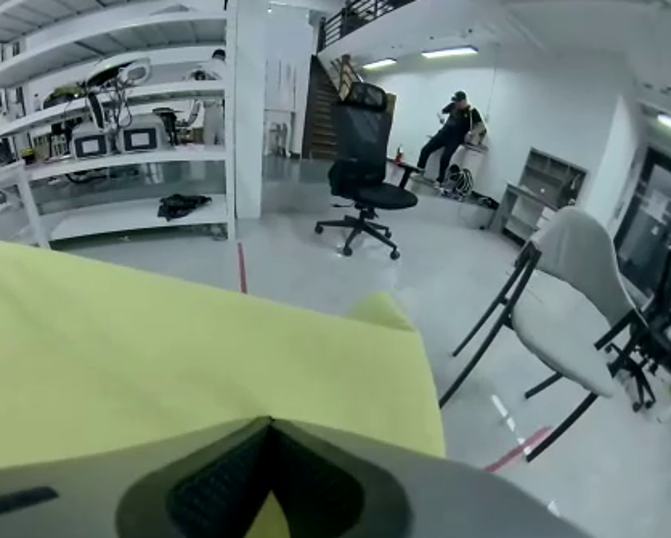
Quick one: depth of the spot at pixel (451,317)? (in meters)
I'd say 1.39 meters.
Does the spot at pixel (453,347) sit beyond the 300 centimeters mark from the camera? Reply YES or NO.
NO
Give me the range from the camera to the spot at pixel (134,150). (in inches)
46 inches.
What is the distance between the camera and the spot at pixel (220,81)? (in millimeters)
Estimated at 1123 millimeters.
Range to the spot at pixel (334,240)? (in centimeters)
Roughly 193 centimeters.
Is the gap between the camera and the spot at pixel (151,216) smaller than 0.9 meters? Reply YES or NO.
NO
